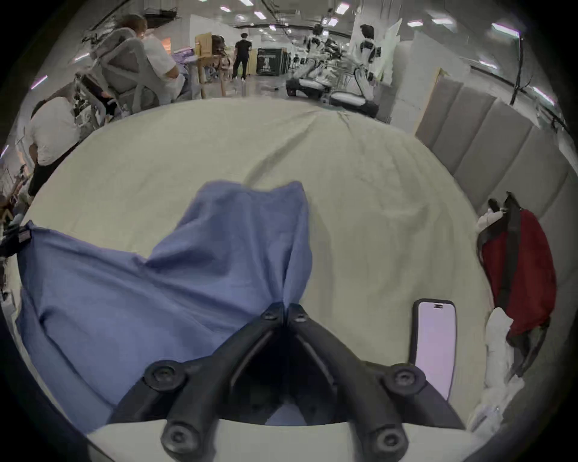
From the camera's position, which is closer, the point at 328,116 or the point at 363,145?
the point at 363,145

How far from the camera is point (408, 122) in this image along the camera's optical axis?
1822 millimetres

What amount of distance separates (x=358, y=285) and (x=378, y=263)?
41 millimetres

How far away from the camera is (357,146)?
0.35 m

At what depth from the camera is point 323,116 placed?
1.506 feet

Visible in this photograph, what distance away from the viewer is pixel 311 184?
240 mm

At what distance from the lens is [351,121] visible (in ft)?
1.58

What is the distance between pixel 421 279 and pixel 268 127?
41.2 centimetres

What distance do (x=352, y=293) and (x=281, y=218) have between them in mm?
105

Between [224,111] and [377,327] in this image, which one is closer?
[377,327]

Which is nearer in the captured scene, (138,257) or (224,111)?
(138,257)

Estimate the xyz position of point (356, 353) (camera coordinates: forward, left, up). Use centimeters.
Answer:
(12.3, -6.1, -11.2)

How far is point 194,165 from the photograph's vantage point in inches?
9.56

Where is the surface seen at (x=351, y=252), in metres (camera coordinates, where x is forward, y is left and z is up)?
(0.183, -0.070, -0.023)

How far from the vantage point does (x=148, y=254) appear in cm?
14.9

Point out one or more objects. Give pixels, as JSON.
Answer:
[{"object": "bag", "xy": [522, 275]}, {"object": "phone", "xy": [435, 346]}]

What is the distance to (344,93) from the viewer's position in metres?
1.83

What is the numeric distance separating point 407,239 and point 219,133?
1.350 feet
